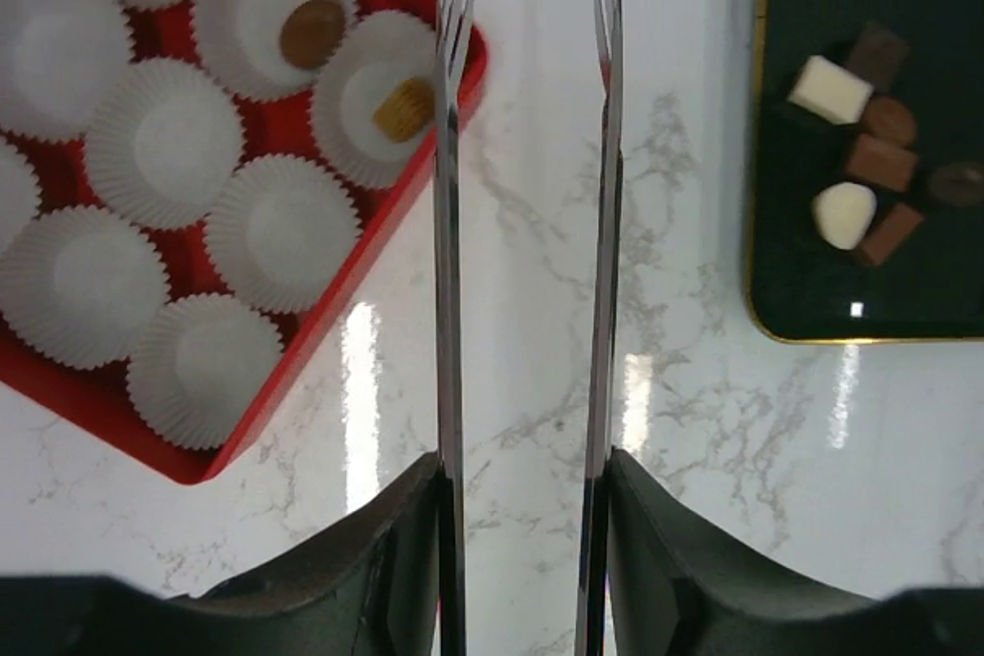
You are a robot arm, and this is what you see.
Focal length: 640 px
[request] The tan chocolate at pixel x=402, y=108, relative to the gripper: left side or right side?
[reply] left
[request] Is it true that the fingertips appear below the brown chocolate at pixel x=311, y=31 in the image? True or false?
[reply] true
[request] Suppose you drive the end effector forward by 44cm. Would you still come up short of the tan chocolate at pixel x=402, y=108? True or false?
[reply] false
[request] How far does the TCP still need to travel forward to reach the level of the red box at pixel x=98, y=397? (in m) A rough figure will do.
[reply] 0.11m
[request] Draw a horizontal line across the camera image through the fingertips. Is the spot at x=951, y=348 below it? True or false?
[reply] false
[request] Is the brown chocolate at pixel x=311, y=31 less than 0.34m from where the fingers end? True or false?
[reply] true
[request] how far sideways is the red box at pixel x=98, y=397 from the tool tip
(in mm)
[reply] 210mm to the left
